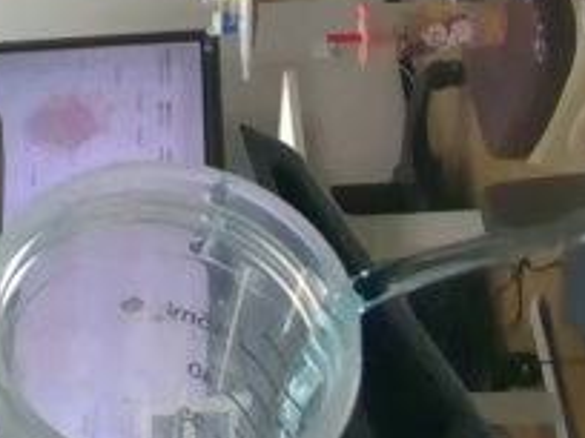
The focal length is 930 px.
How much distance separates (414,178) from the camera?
3255 mm

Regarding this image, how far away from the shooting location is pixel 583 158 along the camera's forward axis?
1344mm

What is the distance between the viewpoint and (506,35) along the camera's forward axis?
1.285m

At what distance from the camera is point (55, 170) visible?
308.5 cm

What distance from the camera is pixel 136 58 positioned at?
3335 millimetres

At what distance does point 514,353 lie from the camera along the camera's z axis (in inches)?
110.40

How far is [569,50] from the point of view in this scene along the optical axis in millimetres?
1186
